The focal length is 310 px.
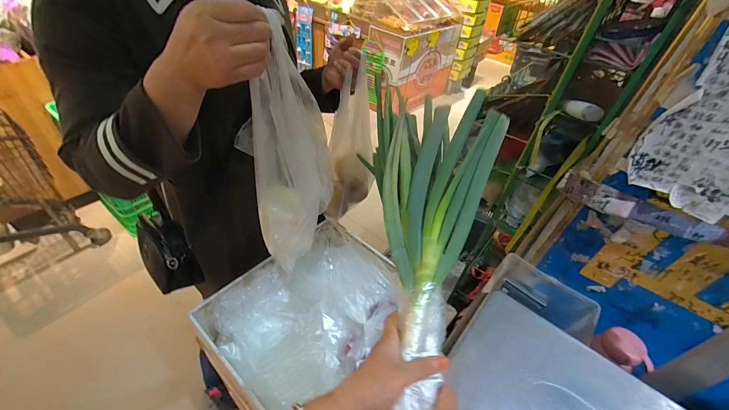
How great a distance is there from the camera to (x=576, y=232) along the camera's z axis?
591 millimetres

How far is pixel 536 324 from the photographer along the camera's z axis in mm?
513

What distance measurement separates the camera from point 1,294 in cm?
165.1

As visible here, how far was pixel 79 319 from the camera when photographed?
1563 millimetres

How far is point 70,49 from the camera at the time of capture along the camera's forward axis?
0.42m

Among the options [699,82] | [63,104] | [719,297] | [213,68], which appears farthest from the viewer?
[719,297]

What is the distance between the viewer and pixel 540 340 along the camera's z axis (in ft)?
1.62

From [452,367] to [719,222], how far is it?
44.0cm

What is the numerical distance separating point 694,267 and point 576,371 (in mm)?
271

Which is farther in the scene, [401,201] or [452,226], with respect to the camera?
[401,201]

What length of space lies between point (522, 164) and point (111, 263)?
2.21 metres

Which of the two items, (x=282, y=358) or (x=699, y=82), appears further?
(x=282, y=358)

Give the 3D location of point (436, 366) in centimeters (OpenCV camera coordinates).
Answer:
(7.7, 17.3, 33.6)

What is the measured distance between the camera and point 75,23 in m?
0.42

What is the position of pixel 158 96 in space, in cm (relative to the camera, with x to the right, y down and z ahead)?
(-24.9, -13.1, 38.0)

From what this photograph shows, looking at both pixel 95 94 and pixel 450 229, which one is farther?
pixel 95 94

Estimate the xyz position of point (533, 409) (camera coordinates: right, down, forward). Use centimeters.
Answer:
(23.1, 27.9, 42.8)

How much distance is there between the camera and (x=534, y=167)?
701mm

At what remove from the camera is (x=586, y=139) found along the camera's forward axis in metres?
0.59

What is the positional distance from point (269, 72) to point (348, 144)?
1.166 feet

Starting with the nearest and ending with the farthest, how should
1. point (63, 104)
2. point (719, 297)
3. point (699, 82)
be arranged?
point (699, 82), point (63, 104), point (719, 297)

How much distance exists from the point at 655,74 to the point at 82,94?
0.80 m

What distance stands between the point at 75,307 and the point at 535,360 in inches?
80.36
